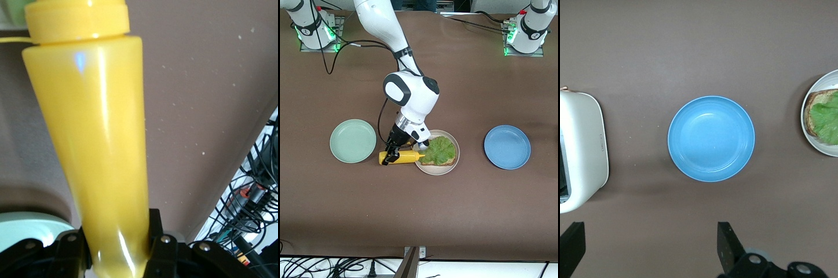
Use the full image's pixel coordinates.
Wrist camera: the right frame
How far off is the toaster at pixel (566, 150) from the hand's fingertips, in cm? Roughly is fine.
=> approximately 27 cm
